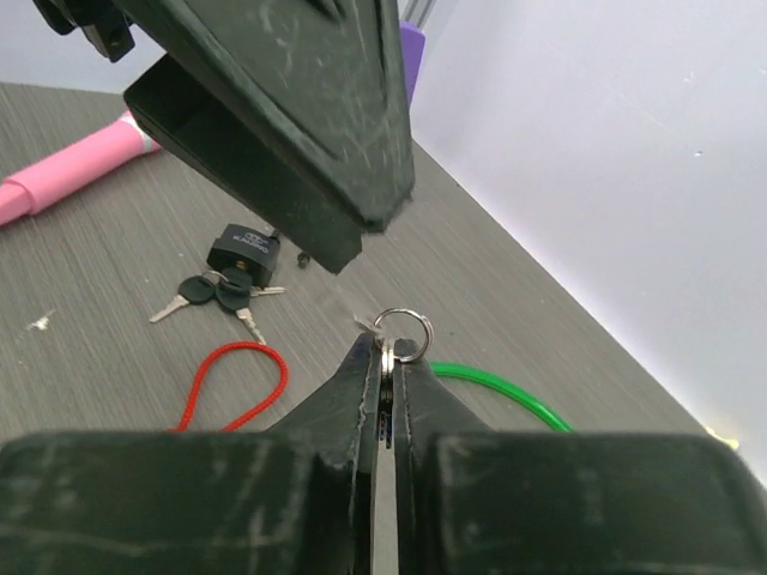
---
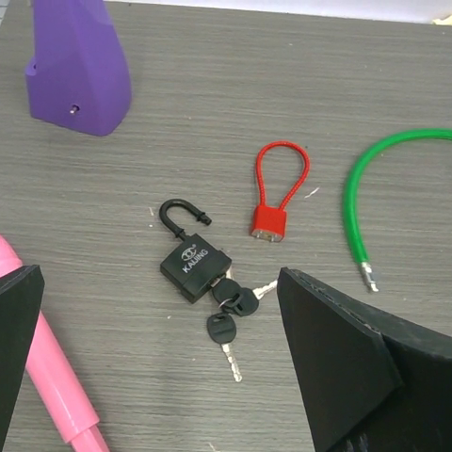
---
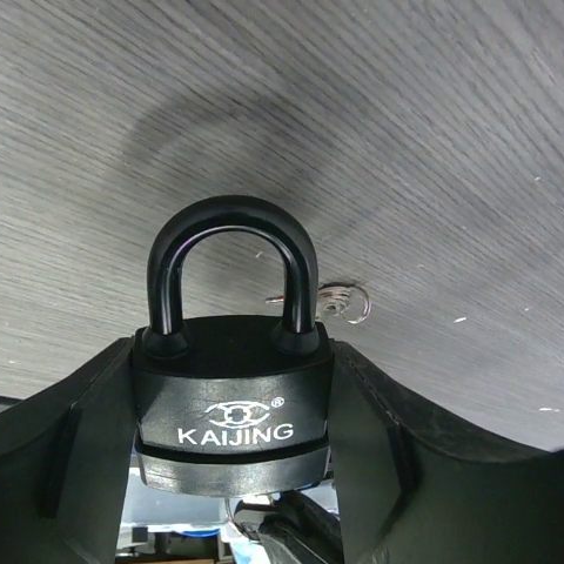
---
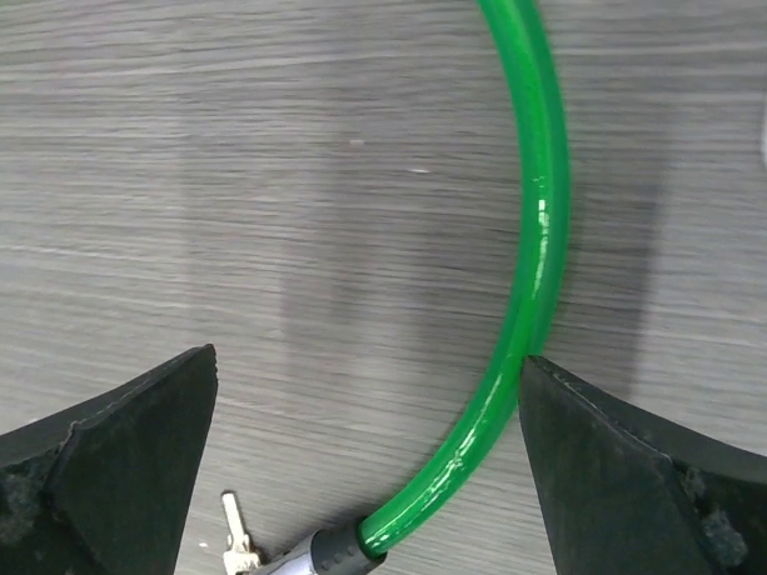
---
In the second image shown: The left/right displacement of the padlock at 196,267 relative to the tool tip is 1.3 inches to the right.
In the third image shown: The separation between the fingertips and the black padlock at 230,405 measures 1.2 inches.
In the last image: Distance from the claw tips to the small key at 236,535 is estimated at 4.6 inches.
